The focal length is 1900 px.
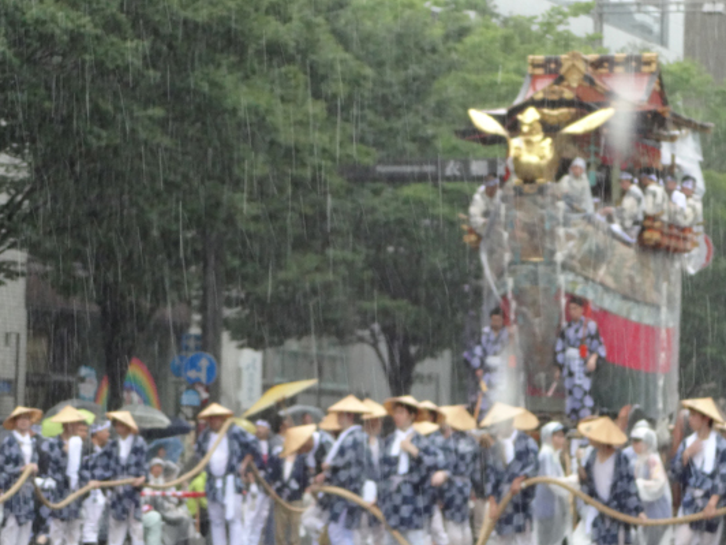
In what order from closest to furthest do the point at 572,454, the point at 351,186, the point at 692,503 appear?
the point at 692,503 → the point at 572,454 → the point at 351,186

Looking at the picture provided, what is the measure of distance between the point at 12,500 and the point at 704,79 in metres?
28.1

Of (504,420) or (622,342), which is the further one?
(622,342)

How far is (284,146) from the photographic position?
86.8ft

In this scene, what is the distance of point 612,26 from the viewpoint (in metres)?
60.3

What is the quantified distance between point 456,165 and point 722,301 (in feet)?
59.9

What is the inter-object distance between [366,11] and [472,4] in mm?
6451

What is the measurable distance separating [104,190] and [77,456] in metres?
4.71

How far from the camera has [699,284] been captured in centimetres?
4246

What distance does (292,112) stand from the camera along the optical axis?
26457 mm

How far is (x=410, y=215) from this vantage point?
33869 millimetres

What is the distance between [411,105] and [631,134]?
869 cm

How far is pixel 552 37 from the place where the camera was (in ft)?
135

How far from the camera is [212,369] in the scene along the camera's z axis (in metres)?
28.3

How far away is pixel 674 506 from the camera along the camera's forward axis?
915 inches

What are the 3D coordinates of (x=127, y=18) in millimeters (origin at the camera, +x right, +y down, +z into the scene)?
(-2804, -3024, 22655)

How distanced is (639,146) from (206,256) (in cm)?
665

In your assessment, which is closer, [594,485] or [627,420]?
[594,485]

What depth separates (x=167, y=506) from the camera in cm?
2384

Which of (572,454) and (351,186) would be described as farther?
(351,186)

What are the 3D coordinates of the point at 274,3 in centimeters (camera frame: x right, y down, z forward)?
(-116, -353, 2495)

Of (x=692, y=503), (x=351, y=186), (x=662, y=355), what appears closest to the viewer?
(x=692, y=503)

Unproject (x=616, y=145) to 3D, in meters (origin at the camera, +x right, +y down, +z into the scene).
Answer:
(3.40, -1.70, 25.43)
